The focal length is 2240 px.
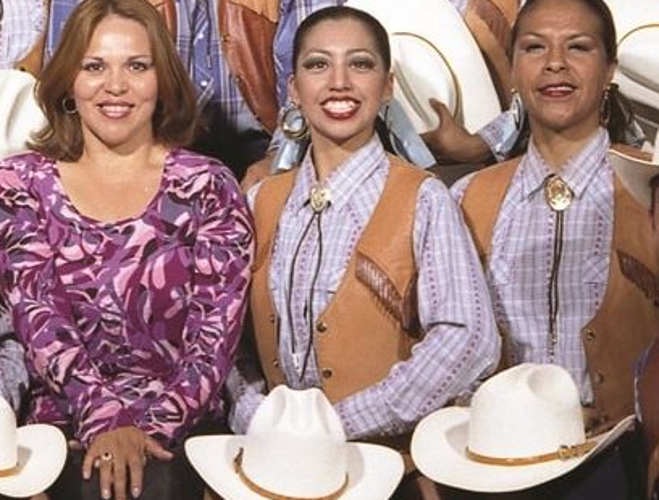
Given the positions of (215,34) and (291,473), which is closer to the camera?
(291,473)

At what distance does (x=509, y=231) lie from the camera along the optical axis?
4.01 meters

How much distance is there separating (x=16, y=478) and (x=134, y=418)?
0.25 metres

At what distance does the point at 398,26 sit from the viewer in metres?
4.36

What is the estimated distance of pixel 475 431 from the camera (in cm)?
356

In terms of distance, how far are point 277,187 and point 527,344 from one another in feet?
1.72

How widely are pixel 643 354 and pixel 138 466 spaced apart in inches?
32.6

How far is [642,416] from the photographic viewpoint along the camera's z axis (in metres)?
3.51

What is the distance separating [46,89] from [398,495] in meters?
0.95

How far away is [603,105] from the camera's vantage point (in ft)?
13.7

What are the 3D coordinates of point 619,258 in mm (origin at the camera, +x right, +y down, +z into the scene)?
(508, 15, 3968)

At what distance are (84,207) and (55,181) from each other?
0.23 ft

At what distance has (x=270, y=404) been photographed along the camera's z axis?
3.52 meters

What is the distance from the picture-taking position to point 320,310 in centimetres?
390

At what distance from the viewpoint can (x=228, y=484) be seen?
3.52 meters

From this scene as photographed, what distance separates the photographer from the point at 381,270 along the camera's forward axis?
3888mm

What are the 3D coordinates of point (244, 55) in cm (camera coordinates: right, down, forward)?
(-17, -39, 444)

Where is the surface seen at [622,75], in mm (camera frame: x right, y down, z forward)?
(553, -331, 4253)

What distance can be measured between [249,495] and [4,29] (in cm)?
142

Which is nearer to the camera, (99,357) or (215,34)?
(99,357)
